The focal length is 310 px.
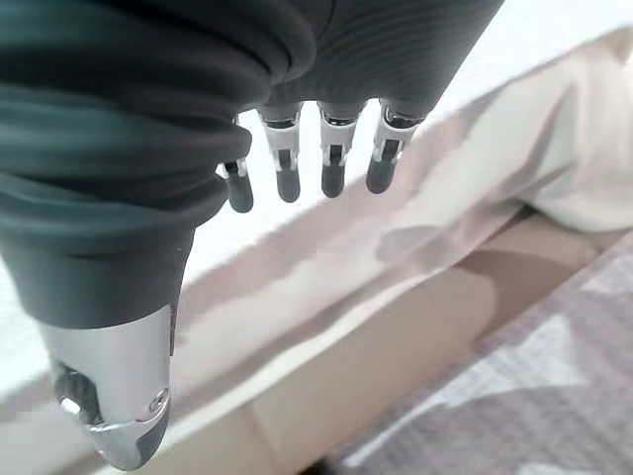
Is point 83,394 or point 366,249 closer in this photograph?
point 83,394

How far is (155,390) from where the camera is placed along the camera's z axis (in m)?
0.077

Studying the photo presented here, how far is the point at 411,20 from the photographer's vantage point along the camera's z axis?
63 mm

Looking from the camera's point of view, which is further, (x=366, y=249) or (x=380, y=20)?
(x=366, y=249)

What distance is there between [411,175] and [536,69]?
0.162 metres

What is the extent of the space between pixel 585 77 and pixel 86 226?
19.19 inches

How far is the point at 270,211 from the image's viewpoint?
0.225 meters

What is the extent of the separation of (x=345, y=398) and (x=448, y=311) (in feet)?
0.559

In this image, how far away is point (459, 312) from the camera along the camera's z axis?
15.65 inches

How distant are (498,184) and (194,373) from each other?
383mm

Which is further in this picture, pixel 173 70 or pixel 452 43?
pixel 452 43

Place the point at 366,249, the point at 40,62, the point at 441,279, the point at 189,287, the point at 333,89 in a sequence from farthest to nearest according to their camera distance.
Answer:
the point at 441,279, the point at 366,249, the point at 189,287, the point at 333,89, the point at 40,62

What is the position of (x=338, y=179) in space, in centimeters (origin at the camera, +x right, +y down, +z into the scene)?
(2.2, -4.0, 16.9)

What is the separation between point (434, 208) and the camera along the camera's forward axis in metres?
0.318

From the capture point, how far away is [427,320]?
1.285ft

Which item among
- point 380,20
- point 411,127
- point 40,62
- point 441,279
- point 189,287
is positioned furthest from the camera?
point 441,279

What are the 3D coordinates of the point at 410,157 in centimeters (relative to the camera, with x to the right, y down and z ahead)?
(9.5, -8.0, 26.1)

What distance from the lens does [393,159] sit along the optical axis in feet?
0.475

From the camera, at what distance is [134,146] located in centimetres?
4.5

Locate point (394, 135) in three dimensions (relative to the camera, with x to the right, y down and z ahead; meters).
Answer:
(0.039, -0.048, 0.126)

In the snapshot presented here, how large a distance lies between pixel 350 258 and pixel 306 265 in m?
0.052

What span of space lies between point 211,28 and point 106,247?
0.037m

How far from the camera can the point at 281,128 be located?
134mm
